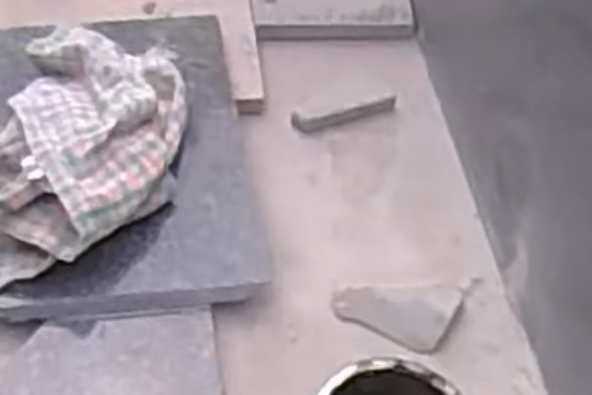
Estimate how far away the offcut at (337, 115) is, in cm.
93.3
